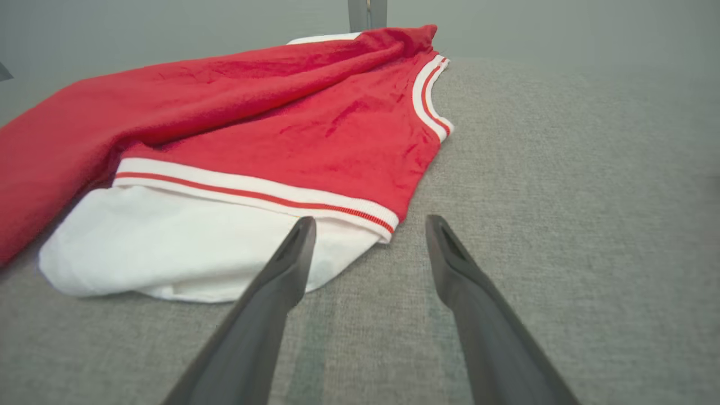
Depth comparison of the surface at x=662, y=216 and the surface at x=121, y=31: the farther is the surface at x=121, y=31.
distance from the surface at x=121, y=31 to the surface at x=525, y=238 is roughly 876 mm
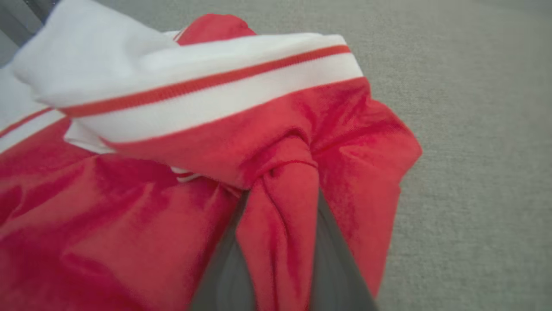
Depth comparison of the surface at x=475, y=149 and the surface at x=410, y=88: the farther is the surface at x=410, y=88.
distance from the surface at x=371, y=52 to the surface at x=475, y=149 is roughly 100 mm
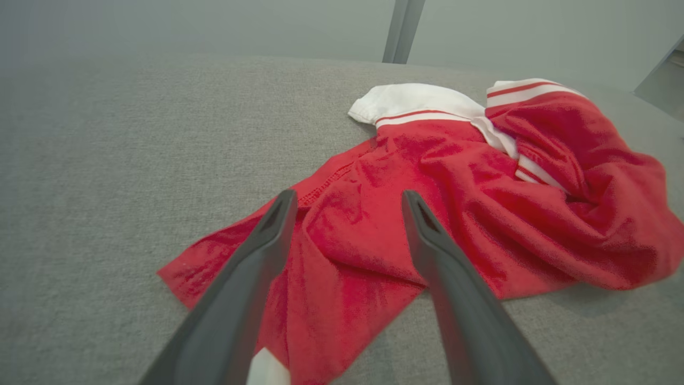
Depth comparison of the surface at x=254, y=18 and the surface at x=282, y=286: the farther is the surface at x=254, y=18.
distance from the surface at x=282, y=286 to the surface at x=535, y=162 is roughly 189 mm
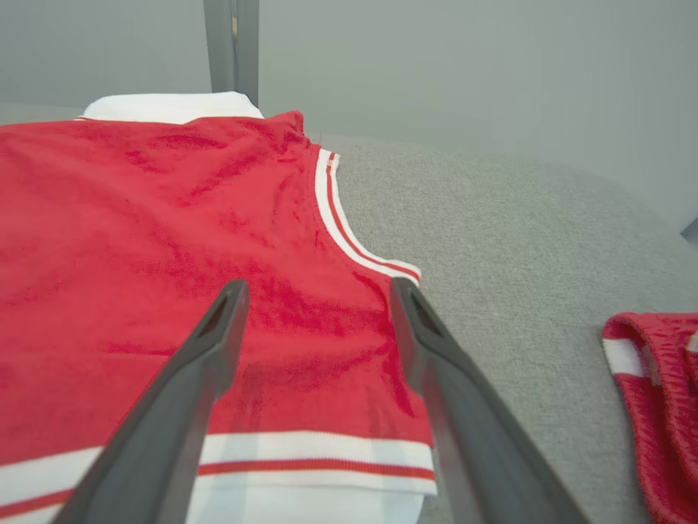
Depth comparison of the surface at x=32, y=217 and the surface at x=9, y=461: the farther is the surface at x=32, y=217.
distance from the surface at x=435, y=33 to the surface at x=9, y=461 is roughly 626 mm
